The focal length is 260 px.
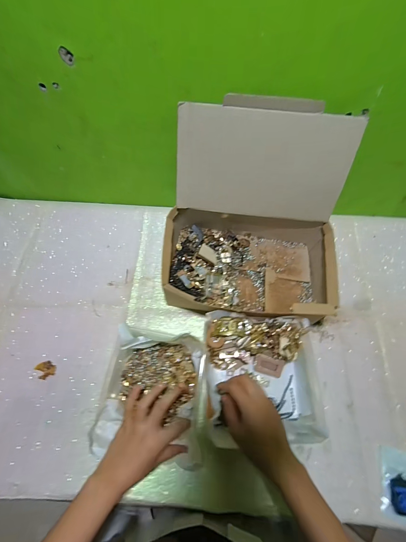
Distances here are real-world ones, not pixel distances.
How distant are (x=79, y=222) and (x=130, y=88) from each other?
0.35m

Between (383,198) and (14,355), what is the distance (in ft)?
2.85

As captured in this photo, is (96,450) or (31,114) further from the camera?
(31,114)

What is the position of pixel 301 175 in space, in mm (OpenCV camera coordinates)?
(190, -186, 506)

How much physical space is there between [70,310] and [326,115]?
617 mm

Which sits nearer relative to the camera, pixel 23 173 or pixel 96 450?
pixel 96 450

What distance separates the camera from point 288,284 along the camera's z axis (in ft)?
1.92

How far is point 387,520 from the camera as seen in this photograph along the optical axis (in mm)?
428

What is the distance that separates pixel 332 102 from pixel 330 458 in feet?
1.98

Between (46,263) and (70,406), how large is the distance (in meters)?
0.32

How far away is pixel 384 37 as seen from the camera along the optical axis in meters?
0.36

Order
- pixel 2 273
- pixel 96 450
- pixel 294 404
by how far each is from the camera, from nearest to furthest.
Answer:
1. pixel 96 450
2. pixel 294 404
3. pixel 2 273

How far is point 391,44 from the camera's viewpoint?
0.37m

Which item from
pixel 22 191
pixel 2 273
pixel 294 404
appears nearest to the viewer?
pixel 294 404

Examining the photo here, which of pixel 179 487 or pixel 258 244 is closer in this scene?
pixel 179 487

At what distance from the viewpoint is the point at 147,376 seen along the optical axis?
0.47m

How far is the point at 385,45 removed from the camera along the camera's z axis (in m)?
0.37

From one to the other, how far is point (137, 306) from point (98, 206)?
29.5cm

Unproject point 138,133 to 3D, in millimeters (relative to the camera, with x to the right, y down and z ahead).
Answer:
(-123, -265, 494)

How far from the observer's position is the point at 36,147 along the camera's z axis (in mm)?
539

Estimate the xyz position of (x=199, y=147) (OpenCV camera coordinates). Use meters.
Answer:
(-0.006, -0.231, 0.481)

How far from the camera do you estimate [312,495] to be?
0.32 metres

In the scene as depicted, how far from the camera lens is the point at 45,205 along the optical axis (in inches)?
26.30
